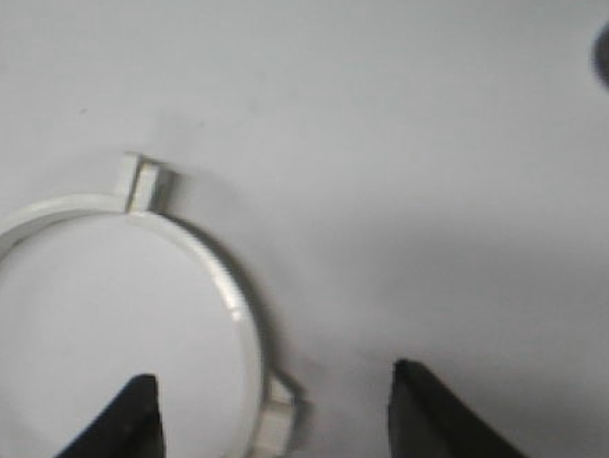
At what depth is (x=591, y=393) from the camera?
9.38 inches

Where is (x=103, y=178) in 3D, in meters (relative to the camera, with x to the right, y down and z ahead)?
(-0.074, -0.019, 0.249)

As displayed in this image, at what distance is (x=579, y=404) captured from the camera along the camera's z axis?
23.8cm

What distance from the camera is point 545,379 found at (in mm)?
239

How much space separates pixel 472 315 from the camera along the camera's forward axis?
24.1 centimetres

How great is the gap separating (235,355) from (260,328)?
0.045ft

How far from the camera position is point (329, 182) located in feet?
0.804

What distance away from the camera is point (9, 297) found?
0.811 ft

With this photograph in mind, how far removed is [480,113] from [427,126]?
0.019 meters

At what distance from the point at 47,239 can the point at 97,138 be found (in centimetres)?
4.2

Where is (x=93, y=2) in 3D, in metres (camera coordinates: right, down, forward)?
(-0.078, -0.084, 0.252)

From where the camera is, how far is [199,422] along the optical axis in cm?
24.3

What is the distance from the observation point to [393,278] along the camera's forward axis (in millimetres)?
243

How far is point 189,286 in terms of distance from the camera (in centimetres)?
24.6

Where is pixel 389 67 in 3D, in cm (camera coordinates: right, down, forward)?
(3.0, -5.7, 24.6)

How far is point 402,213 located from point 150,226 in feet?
0.291

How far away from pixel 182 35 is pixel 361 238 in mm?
99

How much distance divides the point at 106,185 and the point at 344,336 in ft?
0.338
